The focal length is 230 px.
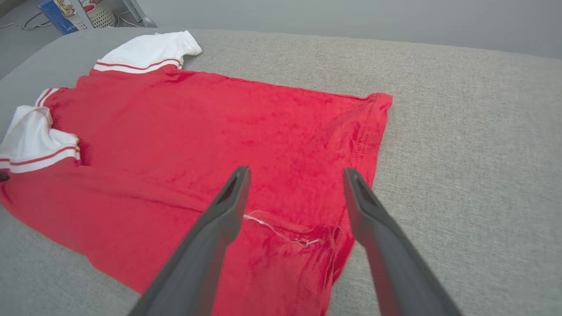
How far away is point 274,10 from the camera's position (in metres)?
0.538

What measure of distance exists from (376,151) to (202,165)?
0.166 m

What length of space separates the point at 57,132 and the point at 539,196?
0.494m

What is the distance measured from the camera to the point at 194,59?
34.5 centimetres

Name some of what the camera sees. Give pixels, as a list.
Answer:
- loose white thread (261, 222)

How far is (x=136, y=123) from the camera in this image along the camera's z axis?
0.937 ft

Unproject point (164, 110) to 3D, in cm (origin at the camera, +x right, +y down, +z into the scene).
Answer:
(-14.3, -5.8, 28.7)

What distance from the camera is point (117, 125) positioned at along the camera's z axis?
0.290 metres

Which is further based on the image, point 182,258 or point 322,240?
point 322,240

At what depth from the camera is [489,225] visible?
168 mm

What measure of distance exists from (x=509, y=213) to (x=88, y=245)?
36.3cm

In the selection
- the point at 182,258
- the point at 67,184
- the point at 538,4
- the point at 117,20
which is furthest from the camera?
the point at 117,20

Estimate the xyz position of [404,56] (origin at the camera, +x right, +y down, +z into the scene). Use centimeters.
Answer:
(15.9, -13.2, 29.0)

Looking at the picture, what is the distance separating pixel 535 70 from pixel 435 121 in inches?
6.37

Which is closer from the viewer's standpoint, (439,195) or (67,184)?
(439,195)

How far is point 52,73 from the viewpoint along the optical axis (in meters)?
0.408

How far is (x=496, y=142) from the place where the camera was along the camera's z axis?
0.202 metres

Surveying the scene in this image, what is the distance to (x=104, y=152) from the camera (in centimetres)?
27.1
